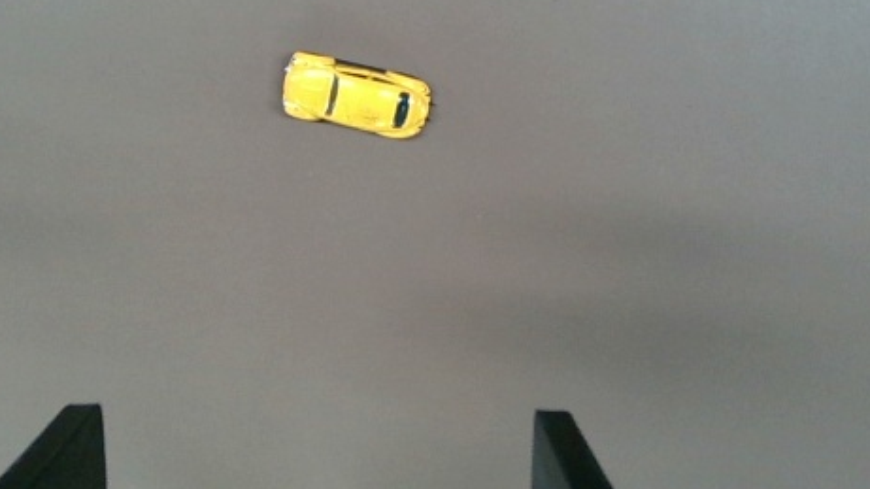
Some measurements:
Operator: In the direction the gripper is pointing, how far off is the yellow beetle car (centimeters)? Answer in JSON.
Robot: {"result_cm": 35.5}
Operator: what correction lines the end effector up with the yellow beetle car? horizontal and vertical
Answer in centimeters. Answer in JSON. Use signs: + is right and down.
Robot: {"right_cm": 0.9, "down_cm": -6.1}
